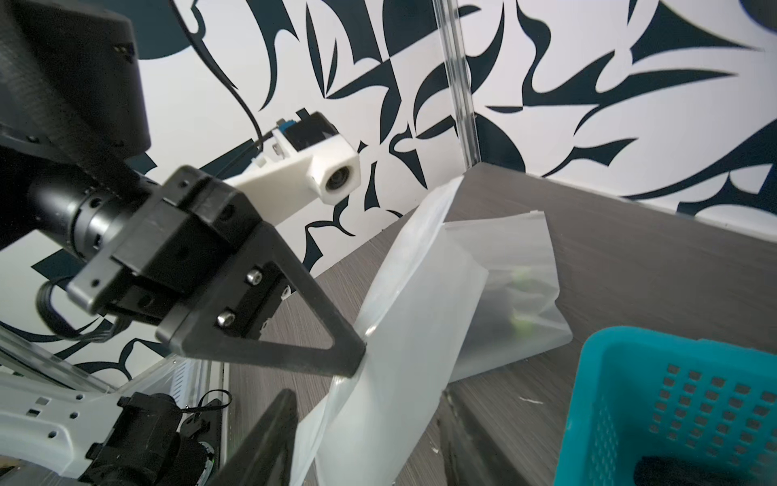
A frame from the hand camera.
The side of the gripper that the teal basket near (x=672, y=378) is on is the right.
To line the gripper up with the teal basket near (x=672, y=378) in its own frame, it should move 22.1 centimeters right and 8.5 centimeters down.
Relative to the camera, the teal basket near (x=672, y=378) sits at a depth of 20.2 centimeters.
